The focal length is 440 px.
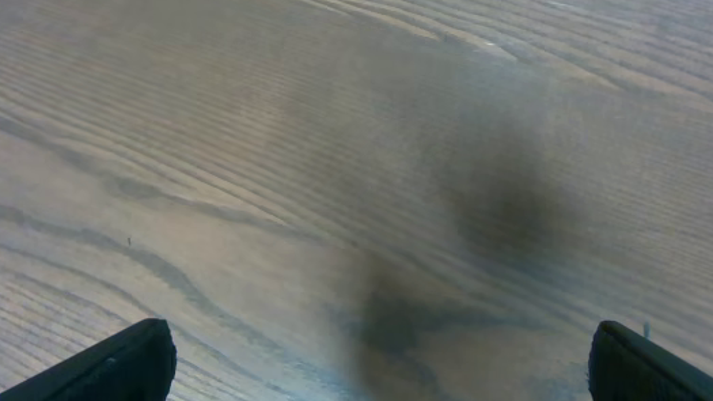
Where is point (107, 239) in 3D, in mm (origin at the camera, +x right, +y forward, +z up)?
(-160, 291, -25)

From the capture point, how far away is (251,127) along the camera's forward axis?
0.317 m

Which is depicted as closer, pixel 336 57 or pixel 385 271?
pixel 385 271

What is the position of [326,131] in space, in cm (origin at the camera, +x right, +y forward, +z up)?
(-2.1, 30.9, 4.9)

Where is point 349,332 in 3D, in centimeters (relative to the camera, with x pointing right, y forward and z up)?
(-0.4, 25.3, -7.5)

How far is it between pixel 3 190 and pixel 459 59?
13.29 inches

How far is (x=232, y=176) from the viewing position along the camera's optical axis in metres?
0.302

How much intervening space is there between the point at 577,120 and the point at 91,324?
336 mm

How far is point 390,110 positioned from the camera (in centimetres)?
31.2

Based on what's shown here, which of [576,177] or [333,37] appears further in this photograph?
[333,37]

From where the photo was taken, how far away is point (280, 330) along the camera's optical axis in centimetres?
25.7

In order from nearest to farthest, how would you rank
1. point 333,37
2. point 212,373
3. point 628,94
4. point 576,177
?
point 212,373
point 576,177
point 628,94
point 333,37

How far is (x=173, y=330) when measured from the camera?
26.3 centimetres

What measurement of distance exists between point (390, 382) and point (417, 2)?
11.22 inches

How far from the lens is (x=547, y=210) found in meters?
0.271

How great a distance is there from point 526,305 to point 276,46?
259 mm

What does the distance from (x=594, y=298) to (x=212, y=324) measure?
0.221 metres

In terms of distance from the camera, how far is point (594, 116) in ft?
0.968

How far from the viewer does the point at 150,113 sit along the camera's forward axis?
1.082ft

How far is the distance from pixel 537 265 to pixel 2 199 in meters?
0.357

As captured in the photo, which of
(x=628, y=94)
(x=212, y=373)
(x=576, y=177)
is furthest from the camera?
(x=628, y=94)

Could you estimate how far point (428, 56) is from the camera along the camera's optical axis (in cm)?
32.9

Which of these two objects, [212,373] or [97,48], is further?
[97,48]
